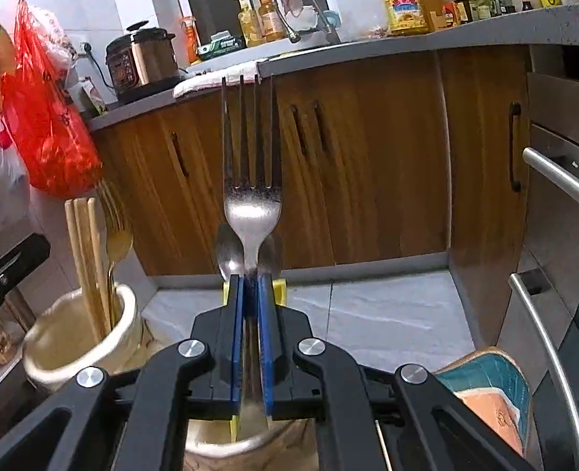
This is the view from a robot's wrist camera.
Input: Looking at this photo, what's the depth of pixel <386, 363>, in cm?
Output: Approximately 84.5 centimeters
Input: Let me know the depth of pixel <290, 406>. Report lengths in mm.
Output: Approximately 69 millimeters
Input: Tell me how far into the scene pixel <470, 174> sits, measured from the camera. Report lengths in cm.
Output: Approximately 71.4 centimeters
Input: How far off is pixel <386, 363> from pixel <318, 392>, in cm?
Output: Approximately 88.3 centimeters
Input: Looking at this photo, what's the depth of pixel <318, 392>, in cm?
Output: Approximately 7.2 centimeters
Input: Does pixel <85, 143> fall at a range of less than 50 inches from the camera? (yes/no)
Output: Yes
